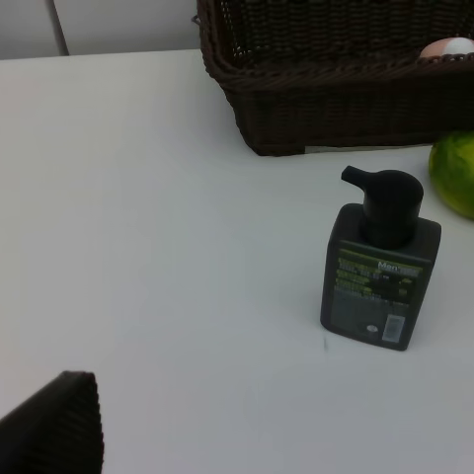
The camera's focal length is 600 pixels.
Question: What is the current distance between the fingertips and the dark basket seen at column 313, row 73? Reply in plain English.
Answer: Roughly 36.9 centimeters.

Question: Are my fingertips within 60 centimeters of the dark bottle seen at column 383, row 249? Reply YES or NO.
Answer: YES

